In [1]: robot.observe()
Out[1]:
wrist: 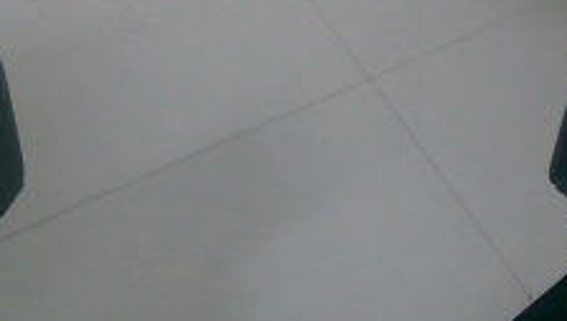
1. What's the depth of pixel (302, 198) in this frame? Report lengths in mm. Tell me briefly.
I'd estimate 205 mm.
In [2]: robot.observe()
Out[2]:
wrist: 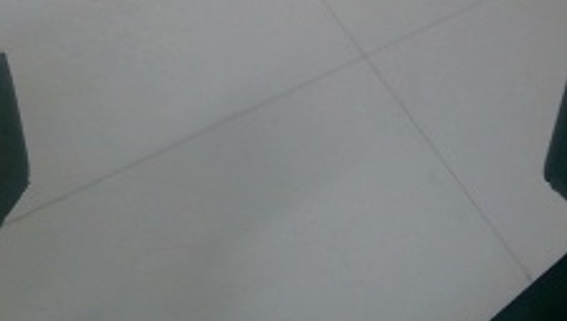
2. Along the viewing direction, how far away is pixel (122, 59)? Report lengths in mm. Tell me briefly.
I'd say 197 mm.
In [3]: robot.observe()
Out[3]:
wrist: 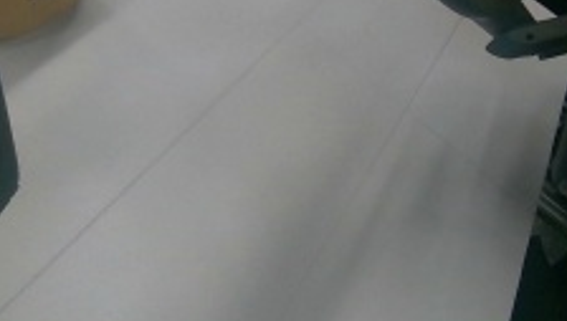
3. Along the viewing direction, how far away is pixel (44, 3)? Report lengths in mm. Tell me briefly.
It's 253 mm away.
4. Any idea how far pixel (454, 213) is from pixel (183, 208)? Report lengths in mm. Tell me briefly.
Approximately 169 mm.
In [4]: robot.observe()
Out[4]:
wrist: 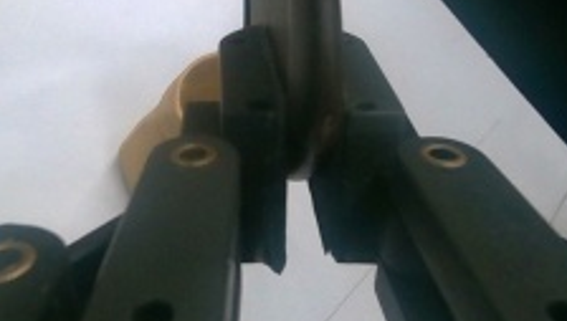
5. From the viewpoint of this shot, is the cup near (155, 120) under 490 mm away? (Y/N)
Y
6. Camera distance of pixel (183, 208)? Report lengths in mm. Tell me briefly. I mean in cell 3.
It's about 261 mm away.
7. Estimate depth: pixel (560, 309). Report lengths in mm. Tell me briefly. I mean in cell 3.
348 mm from the camera.
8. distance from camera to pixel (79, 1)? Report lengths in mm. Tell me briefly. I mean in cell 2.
Pixel (79, 1) sits about 201 mm away.
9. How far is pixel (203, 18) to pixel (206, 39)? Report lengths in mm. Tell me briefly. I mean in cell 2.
About 10 mm apart.
